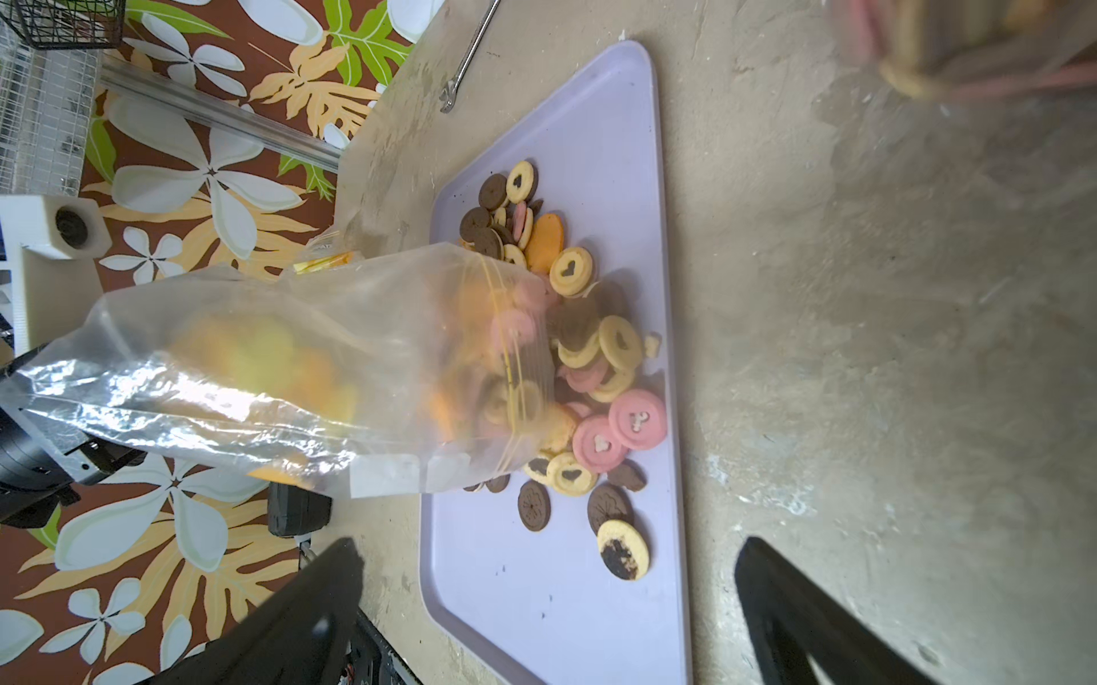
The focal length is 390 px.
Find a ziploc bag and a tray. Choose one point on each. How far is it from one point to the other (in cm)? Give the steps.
Ziploc bag: at (363, 379), depth ≈ 17.5 cm
Tray: at (523, 595), depth ≈ 27.2 cm
Difference in the image plane ≈ 16.6 cm
Depth difference = 27.2 − 17.5 = 9.7 cm
Distance = √(difference in the image plane² + depth difference²) = √(16.6² + 9.7²) = 19.2 cm
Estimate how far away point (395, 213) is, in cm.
52.2
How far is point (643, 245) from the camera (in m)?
0.224
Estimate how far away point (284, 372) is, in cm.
16.4
